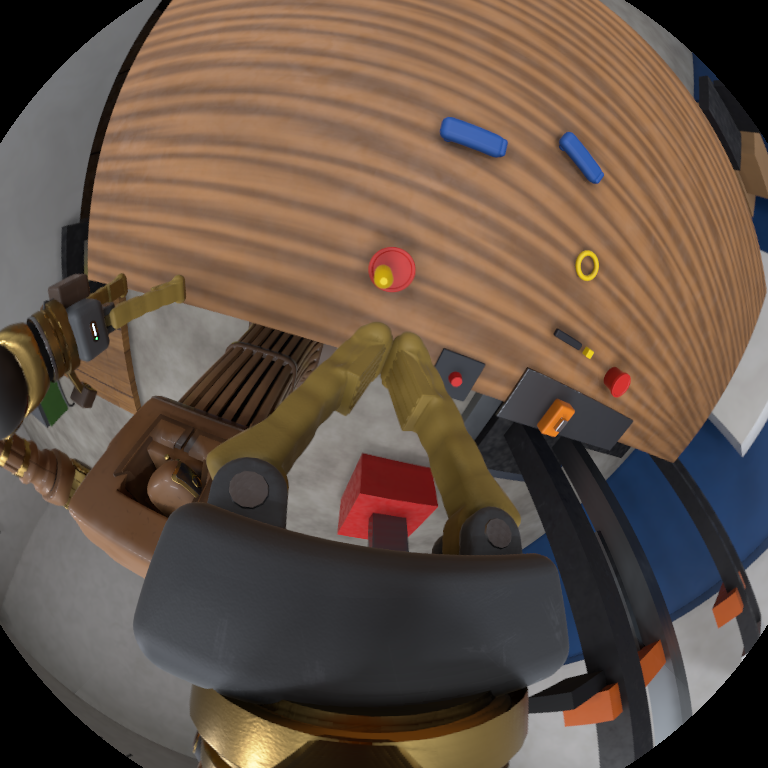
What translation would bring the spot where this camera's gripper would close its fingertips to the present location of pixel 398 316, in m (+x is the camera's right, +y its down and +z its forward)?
(0.025, -0.106, 0.350)

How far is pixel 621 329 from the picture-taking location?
48.6cm

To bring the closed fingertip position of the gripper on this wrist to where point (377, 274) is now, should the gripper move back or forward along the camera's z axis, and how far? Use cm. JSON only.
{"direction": "forward", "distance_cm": 20.6}

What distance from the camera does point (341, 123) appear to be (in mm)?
293

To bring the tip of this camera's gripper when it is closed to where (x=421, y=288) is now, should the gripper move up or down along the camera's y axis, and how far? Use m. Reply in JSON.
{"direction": "up", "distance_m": 0.151}

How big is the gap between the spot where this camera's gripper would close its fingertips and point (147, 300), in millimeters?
239

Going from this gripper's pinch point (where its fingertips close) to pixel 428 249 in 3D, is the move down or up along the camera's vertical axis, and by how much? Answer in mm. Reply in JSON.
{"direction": "up", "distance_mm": 210}

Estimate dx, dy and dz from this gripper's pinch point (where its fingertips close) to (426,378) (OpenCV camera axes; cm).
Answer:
(1.6, 1.5, -2.7)

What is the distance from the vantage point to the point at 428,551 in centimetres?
291.5

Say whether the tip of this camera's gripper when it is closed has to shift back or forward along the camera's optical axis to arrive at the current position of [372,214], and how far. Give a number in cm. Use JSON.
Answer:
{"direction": "forward", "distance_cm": 25.1}

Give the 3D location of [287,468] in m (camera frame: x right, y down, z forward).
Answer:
(-0.028, 0.025, 0.074)

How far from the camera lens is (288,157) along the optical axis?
32.1 centimetres

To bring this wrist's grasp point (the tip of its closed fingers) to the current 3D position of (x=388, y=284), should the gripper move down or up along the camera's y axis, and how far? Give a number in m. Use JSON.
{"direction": "up", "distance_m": 0.114}

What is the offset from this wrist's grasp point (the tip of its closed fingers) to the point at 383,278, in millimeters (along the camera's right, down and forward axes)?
(-2, -119, 200)

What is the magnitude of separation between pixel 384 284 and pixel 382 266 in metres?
0.052

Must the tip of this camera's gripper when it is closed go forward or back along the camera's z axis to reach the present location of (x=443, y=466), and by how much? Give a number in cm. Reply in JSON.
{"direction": "back", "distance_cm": 4.5}

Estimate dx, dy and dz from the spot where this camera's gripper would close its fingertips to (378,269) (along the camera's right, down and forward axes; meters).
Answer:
(-0.009, -0.143, 0.225)

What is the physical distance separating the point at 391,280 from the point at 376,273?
0.022m

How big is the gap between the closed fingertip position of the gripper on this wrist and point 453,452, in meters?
0.066

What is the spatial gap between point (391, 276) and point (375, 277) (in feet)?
0.070
